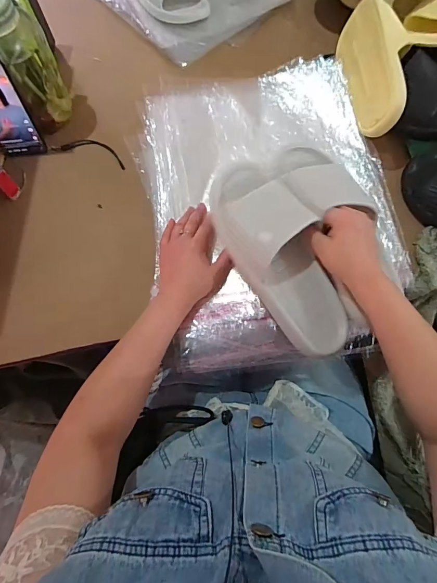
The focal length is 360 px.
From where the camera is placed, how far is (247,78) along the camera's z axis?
0.667 metres

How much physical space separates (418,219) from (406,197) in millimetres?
40

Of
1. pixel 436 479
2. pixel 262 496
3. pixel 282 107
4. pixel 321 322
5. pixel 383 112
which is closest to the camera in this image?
pixel 262 496

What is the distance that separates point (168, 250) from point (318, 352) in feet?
0.831

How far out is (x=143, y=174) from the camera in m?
0.590

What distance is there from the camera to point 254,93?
62.4cm

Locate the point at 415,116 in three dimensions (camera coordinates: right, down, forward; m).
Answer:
(0.335, -0.298, 0.604)

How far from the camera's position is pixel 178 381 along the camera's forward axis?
59.0 centimetres

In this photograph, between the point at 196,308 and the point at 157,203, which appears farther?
the point at 157,203

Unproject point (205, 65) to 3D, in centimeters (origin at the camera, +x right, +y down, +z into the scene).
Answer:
(-2.4, -42.7, 67.3)

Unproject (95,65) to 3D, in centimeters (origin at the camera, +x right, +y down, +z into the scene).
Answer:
(-23.7, -43.5, 68.5)

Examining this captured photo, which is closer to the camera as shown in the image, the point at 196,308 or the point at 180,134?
the point at 196,308

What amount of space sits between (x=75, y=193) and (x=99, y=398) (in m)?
0.326

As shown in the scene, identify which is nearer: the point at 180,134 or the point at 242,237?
the point at 242,237

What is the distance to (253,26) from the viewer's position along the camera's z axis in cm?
71.5

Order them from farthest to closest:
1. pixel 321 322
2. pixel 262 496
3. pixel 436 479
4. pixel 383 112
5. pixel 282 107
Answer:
pixel 282 107 > pixel 383 112 > pixel 321 322 > pixel 436 479 > pixel 262 496

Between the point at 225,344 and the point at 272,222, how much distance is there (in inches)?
7.27

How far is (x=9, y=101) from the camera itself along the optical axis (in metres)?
0.530

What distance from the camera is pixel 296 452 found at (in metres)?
0.412

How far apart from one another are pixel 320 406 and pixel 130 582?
0.376 meters

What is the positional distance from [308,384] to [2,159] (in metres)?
0.636

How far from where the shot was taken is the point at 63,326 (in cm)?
55.9

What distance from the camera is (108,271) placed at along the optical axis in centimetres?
61.3
